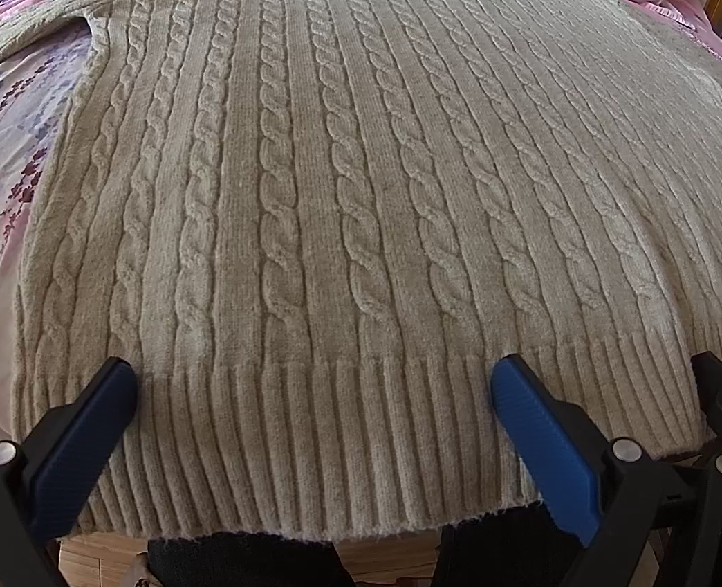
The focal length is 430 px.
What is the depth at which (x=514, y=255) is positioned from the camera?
0.453ft

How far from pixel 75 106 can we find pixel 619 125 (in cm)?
28.1

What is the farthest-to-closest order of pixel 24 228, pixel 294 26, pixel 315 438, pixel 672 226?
pixel 294 26
pixel 672 226
pixel 24 228
pixel 315 438

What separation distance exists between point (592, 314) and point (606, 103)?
14.8cm

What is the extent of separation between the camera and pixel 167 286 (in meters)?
0.117

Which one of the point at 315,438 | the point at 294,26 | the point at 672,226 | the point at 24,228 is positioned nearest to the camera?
the point at 315,438

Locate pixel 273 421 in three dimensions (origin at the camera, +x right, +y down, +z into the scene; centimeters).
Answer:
(-2.2, 3.3, 10.4)

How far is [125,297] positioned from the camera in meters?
0.116

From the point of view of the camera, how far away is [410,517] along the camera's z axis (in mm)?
99

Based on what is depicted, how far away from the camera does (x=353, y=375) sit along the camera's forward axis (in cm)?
11.2

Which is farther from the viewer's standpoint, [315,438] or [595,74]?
[595,74]

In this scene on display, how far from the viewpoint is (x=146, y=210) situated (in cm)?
13.0

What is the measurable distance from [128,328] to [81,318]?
0.017 m

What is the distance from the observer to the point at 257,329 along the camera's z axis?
4.49 inches

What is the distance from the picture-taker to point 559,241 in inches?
5.64

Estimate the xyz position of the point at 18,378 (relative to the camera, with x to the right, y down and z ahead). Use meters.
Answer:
(-0.103, 0.030, 0.097)

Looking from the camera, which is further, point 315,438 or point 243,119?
point 243,119

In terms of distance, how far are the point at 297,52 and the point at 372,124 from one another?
0.066 m

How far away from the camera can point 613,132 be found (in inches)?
7.26

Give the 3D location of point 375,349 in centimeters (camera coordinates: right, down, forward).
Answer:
(0.4, 1.5, 11.7)

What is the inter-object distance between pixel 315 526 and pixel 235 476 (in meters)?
0.024

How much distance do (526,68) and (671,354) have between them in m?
0.171
